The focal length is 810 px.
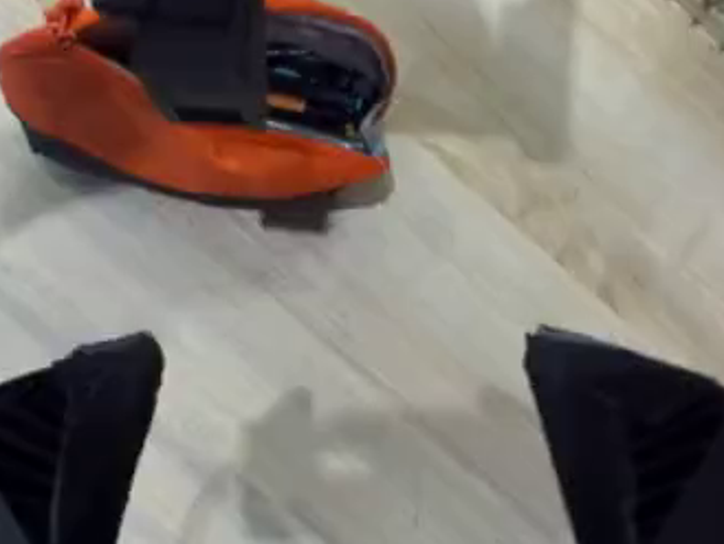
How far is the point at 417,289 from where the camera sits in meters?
0.506

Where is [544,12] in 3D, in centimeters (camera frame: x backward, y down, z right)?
(-53.4, -17.0, 11.9)

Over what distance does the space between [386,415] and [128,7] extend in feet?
0.977

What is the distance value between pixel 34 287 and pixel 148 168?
10.9 centimetres

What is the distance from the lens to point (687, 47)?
0.538 metres

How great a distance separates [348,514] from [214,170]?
0.220 meters

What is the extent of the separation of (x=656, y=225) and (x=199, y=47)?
0.346 metres

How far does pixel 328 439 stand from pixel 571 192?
0.219 meters

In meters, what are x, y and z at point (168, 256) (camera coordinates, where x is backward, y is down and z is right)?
(-0.499, -0.010, -0.121)

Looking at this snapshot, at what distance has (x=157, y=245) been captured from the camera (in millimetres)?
499

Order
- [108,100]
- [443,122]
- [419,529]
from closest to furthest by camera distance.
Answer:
1. [108,100]
2. [419,529]
3. [443,122]

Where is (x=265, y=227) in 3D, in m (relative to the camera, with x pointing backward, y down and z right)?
(-0.505, -0.028, -0.061)

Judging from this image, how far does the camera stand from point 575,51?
20.96 inches

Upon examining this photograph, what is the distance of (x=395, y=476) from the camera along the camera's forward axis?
0.491m

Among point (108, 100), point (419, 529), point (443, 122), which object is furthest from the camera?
point (443, 122)

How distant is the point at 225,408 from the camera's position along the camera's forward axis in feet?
1.605

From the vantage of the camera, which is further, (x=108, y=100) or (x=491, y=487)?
(x=491, y=487)

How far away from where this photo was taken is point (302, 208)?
1.666 ft

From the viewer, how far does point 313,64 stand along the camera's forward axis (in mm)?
455

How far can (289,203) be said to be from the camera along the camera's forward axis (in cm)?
50.8

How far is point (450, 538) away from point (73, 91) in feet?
1.110

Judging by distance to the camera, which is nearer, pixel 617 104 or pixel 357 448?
pixel 357 448

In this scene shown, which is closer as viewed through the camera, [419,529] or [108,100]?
[108,100]
